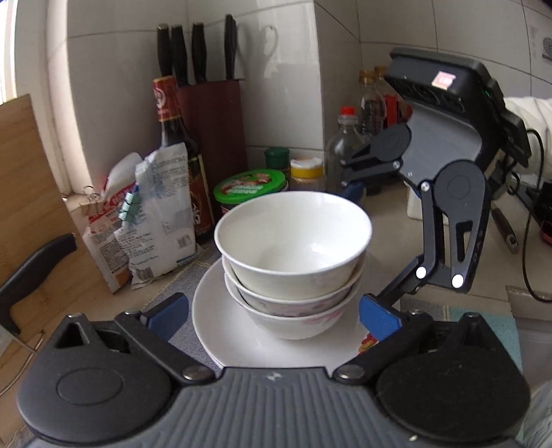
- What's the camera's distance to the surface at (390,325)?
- 99 millimeters.
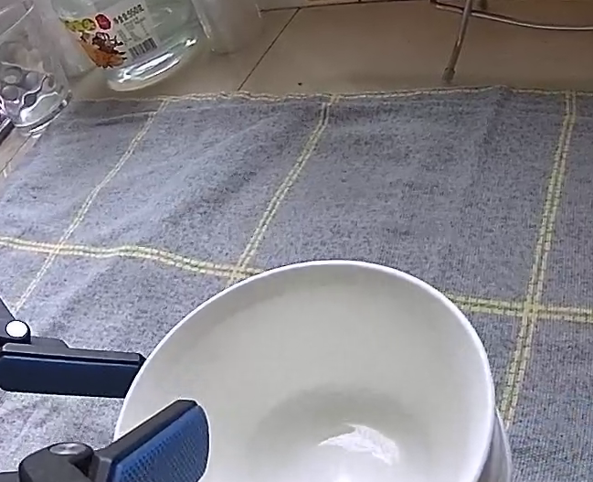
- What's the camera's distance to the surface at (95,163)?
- 494 millimeters.
